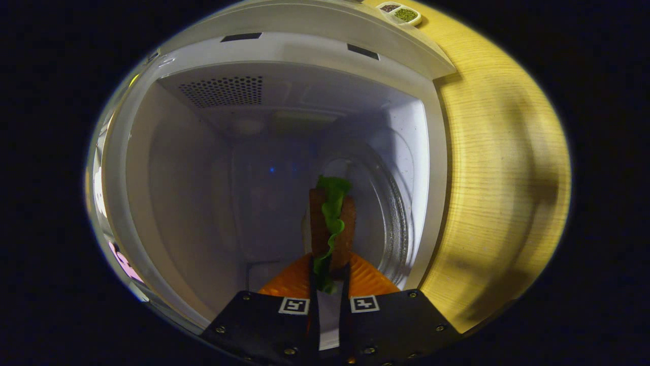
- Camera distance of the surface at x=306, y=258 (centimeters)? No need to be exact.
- The depth of the surface at x=306, y=258 is 11 centimetres.
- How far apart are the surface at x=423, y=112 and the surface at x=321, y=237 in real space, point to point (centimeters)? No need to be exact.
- The estimated distance from the surface at x=321, y=237 to the surface at x=423, y=112 is 12 centimetres.
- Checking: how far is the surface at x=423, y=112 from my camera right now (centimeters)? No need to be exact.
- The camera sees the surface at x=423, y=112 at a depth of 9 centimetres.
